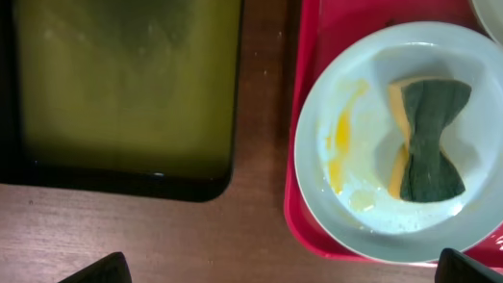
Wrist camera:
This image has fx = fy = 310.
Suppose the sponge was the goal and the gripper had been traveling to the left as the camera sees it. Has it stopped short or overshot?
=> overshot
If the sponge were pushed a little toward the right edge of the frame, would it get farther from the centre?
=> yes
